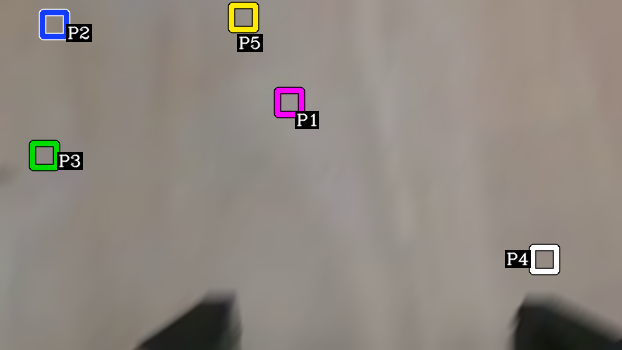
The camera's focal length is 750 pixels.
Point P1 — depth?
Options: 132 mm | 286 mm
132 mm
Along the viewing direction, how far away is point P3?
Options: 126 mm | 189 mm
126 mm
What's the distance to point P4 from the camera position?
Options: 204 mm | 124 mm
124 mm
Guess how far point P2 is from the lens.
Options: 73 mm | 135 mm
135 mm
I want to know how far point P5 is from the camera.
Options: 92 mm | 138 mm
138 mm
